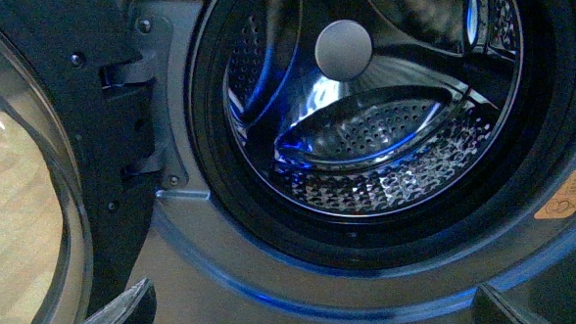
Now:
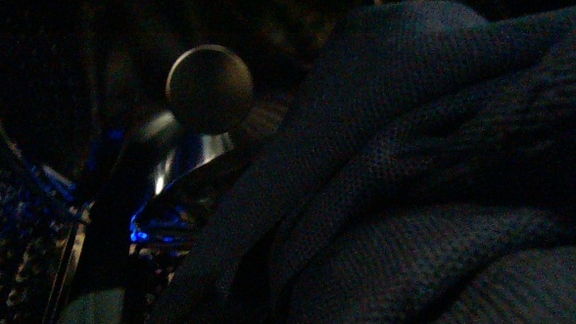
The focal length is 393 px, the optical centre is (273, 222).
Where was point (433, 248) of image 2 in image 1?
out of view
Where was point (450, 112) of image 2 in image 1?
out of view
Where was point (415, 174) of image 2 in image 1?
out of view
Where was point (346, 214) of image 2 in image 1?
out of view
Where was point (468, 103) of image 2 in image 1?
out of view
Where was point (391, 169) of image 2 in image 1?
out of view
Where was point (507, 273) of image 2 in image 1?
out of view
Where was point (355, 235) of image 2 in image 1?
out of view
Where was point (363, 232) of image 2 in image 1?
out of view
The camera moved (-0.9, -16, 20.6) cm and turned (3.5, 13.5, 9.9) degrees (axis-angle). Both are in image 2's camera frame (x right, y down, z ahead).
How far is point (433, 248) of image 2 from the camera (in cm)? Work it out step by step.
Same point in image 1: out of view, so can't triangulate
Estimated depth ≈ 5.3 cm
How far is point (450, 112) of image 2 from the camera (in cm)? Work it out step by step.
Same point in image 1: out of view, so can't triangulate
Estimated depth ≈ 5.5 cm
